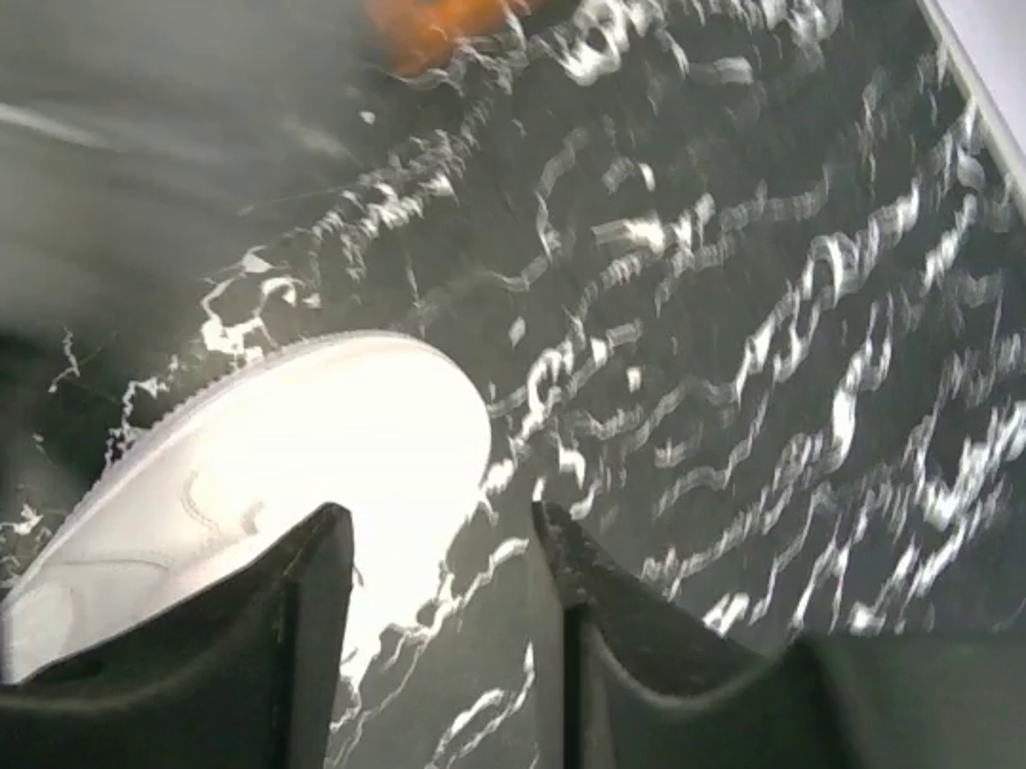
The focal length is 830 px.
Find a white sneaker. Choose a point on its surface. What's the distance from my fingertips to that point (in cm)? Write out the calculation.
Where the fingertips would meet: pixel (435, 521), depth ≈ 14.9 cm
White sneaker: pixel (345, 423), depth ≈ 27.0 cm
Forward = object depth - fingertip depth = 27.0 - 14.9 = 12.1 cm
Right of the fingertips ≈ -3.6 cm
Down from the fingertips ≈ -1.8 cm
Distance = √(forward² + right² + down²) = √(12.1² + (-3.6)² + (-1.8)²) = 12.8 cm
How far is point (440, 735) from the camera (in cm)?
34.0
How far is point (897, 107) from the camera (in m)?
0.419
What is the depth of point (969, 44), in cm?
43.5
